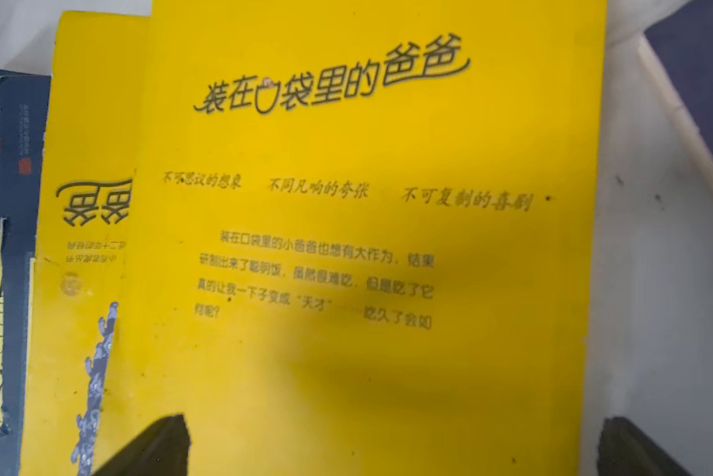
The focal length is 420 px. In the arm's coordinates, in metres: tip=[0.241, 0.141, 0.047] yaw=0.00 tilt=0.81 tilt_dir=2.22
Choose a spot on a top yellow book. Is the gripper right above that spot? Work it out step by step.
Top yellow book: pixel (380, 148)
Going straight down, the gripper lands at: (411, 429)
Offset right in the picture ≈ -0.007 m
Offset up in the picture ≈ 0.065 m
Picture right, in the arm's axes = (cos(yaw), sin(yaw)) = (cos(0.00), sin(0.00)) = (1.000, 0.000)
Picture up, in the arm's axes = (-sin(yaw), cos(yaw)) = (0.000, 1.000)
Move = offset right × picture right + offset up × picture up = -0.007 × (1.000, 0.000) + 0.065 × (0.000, 1.000) = (-0.007, 0.065) m
Goal = tip + move = (0.241, 0.141) + (-0.007, 0.065) = (0.234, 0.206) m
Length of the move = √((-0.007)² + 0.065²) = 0.065 m
Lined up (within 0.02 m)? 0.065 ≥ 0.02, so no
